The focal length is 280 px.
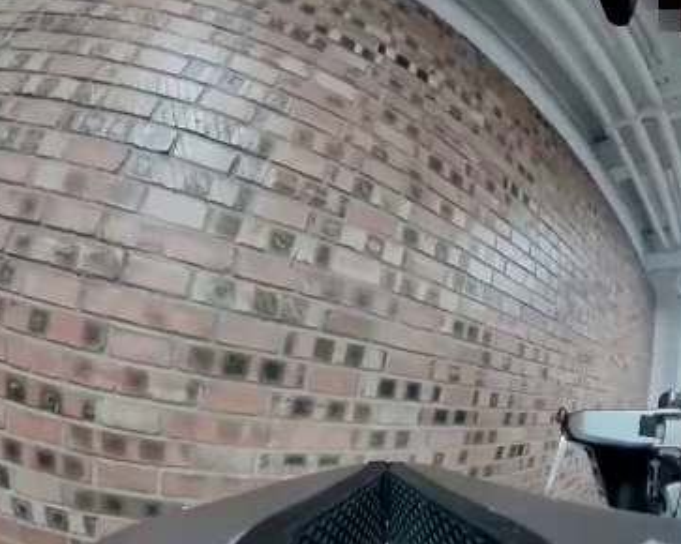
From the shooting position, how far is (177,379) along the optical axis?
0.44 m

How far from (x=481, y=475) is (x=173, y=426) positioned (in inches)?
34.01

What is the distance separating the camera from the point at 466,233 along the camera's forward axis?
2.495 ft

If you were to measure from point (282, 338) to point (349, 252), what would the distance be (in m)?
0.23

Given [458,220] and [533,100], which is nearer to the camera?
[458,220]

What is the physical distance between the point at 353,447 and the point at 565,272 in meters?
1.12

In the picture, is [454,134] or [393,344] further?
[454,134]

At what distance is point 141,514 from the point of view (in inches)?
13.90

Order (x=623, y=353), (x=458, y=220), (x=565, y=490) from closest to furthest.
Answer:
(x=458, y=220), (x=565, y=490), (x=623, y=353)

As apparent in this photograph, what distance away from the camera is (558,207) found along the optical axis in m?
1.04

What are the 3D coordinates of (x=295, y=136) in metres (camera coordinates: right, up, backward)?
(-0.098, 0.291, -0.601)

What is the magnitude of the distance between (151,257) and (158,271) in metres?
0.03

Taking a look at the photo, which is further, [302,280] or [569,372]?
[569,372]

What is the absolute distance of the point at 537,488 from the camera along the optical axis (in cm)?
78.6

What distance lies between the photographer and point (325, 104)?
64.3 centimetres

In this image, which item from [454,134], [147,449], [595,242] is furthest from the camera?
[595,242]

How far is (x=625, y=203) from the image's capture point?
1640mm

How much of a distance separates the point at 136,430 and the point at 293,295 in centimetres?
37.7

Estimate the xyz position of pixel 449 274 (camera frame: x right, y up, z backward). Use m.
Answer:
(0.284, -0.001, -0.712)

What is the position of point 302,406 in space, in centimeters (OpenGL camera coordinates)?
(-7.9, -26.0, -51.5)

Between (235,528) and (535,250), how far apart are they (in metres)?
1.15

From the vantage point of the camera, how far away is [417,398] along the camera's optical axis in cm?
61.9

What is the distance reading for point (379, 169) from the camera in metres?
0.67
